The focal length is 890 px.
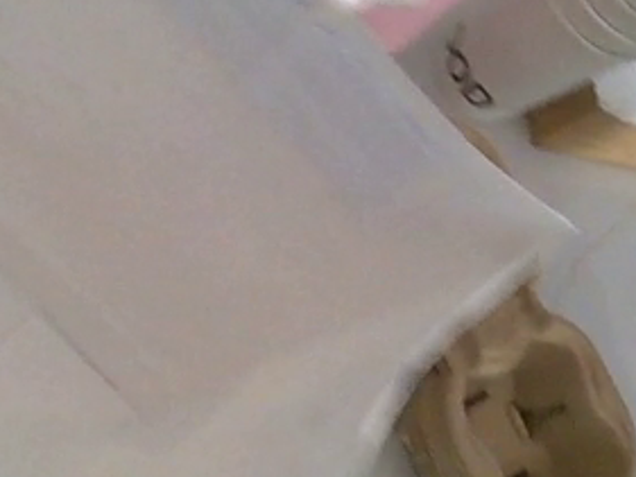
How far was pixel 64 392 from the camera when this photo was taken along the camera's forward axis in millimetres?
389

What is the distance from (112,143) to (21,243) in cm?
12.2

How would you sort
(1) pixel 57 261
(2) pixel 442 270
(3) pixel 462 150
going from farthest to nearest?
(1) pixel 57 261 → (2) pixel 442 270 → (3) pixel 462 150

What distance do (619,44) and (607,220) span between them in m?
0.17

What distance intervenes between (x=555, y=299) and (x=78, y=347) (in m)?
0.30

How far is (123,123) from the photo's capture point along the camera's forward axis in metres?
0.26

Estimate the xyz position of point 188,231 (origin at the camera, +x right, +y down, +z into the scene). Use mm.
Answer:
(-40, -2, 276)

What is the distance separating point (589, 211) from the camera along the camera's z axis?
1.949 ft

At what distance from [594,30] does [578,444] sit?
209mm

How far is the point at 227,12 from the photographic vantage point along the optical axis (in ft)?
0.65

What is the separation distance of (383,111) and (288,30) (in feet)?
0.09

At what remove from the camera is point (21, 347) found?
0.39 m

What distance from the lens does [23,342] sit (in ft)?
1.27

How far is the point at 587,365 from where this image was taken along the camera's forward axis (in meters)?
0.45

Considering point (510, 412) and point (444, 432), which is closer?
point (444, 432)

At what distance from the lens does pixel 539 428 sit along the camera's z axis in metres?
0.47

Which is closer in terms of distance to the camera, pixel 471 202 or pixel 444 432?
pixel 471 202

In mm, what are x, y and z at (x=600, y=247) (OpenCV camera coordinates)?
(181, 6, 588)

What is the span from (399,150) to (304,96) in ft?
0.09

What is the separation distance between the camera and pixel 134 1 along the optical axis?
218mm

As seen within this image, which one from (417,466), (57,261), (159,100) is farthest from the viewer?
(417,466)

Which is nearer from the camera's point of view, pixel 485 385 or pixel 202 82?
pixel 202 82

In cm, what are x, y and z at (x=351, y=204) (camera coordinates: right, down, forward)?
(0.8, -0.8, 21.6)
